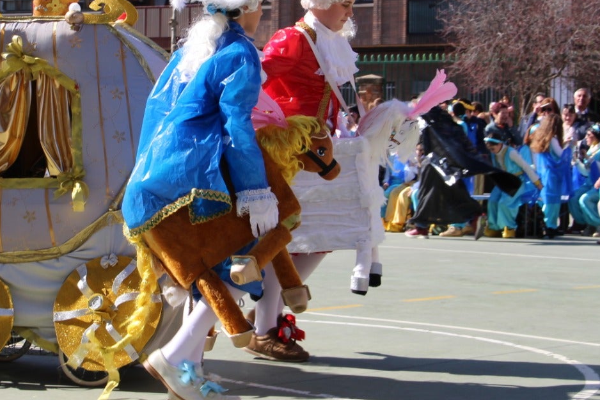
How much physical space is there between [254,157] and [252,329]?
0.81m

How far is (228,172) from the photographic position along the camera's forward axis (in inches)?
221

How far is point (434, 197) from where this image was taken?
55.1 ft

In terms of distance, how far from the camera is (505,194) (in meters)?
17.2

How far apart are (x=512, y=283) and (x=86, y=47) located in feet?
19.1

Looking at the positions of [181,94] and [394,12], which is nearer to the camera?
[181,94]

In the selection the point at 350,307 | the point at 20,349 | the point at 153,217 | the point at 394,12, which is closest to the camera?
the point at 153,217

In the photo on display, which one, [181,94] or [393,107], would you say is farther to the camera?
[393,107]

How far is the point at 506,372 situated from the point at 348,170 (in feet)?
4.77

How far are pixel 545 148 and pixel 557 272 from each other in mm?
5313

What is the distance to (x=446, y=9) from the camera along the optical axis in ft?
118

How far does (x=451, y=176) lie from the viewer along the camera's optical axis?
653 inches

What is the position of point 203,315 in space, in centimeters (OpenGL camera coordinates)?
(-45, -54, -571)

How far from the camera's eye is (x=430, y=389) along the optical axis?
6420 millimetres

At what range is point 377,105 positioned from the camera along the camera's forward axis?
24.6 feet

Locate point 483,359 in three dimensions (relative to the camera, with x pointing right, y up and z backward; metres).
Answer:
(1.07, -0.92, -7.29)

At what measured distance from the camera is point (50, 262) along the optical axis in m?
6.42

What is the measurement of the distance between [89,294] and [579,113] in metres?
13.6

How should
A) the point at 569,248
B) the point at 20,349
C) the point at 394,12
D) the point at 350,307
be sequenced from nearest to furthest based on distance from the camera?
the point at 20,349 → the point at 350,307 → the point at 569,248 → the point at 394,12

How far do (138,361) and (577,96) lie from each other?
13.8 metres

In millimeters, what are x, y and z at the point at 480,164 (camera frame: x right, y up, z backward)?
(2360, 466, -16342)

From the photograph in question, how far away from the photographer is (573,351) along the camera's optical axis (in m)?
7.53

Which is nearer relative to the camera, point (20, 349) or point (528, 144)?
point (20, 349)
